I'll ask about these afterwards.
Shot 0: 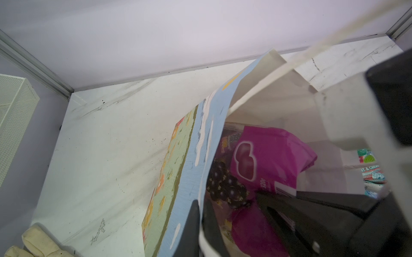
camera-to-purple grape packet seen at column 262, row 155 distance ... 134 mm
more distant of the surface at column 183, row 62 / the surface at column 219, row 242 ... the surface at column 183, row 62
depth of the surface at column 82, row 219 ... 339 mm
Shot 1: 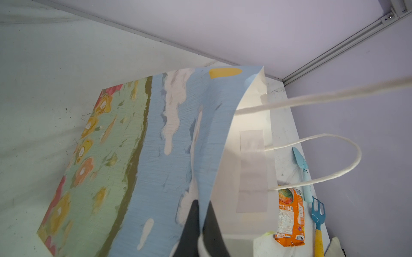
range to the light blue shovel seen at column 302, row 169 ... 592 mm
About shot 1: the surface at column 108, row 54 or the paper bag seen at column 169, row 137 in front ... the paper bag seen at column 169, row 137
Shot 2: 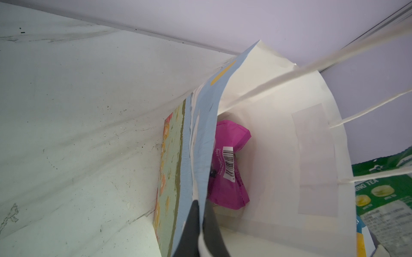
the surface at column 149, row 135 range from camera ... 337 mm
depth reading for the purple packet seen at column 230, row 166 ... 229 mm
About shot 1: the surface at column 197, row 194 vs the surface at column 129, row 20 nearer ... the surface at column 197, row 194
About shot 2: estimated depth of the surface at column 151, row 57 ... 401 mm
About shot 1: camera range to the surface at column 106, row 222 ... 134 mm
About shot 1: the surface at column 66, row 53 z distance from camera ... 300 mm
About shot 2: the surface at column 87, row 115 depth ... 305 mm
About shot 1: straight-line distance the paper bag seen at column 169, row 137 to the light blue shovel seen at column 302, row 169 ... 648 mm
